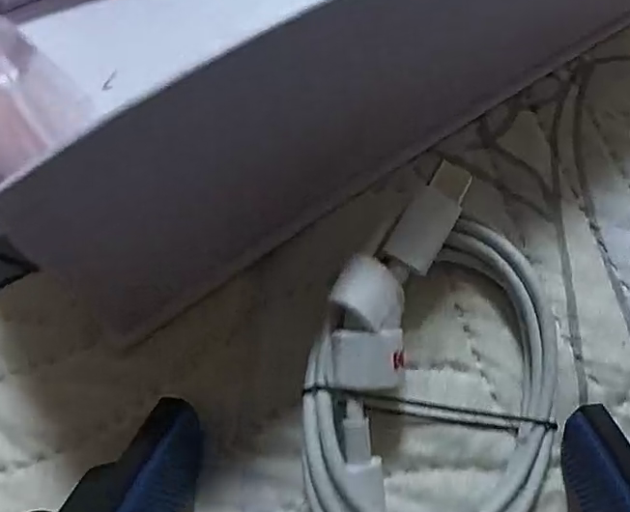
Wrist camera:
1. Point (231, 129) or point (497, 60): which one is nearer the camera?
point (231, 129)
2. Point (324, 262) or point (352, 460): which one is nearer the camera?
point (352, 460)
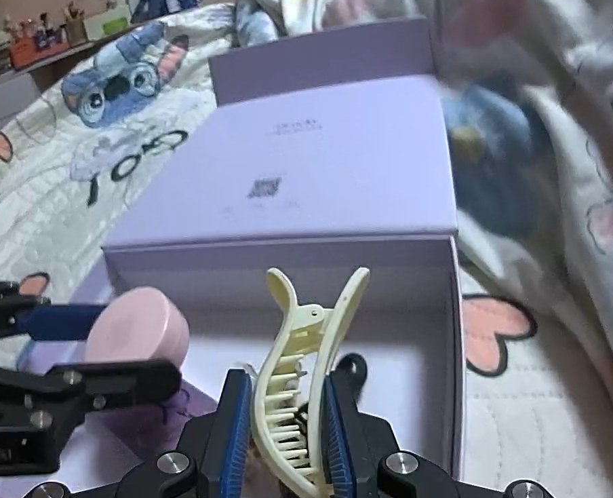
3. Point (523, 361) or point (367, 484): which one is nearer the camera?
point (367, 484)
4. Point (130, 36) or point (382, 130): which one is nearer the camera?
point (382, 130)
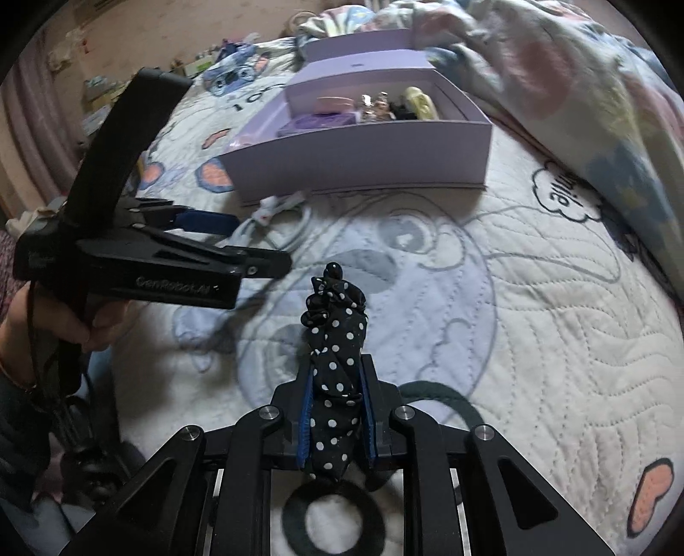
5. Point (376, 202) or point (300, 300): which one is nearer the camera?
point (300, 300)
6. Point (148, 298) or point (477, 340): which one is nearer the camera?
point (148, 298)
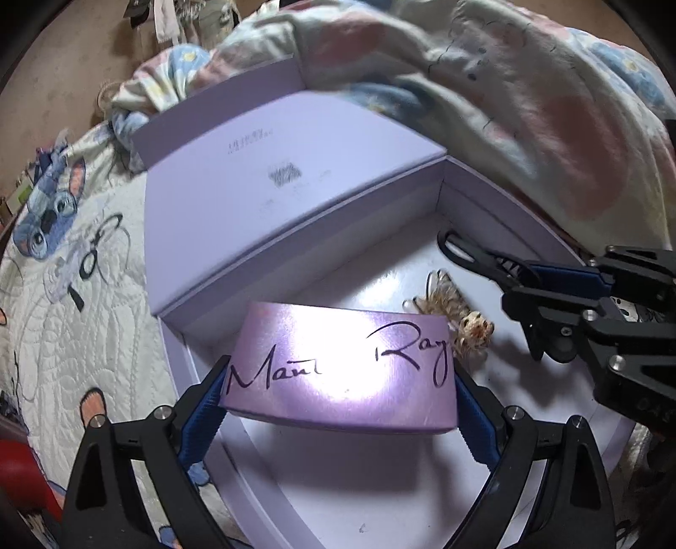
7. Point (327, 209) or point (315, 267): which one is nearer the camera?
point (327, 209)
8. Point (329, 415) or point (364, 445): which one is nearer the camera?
point (329, 415)
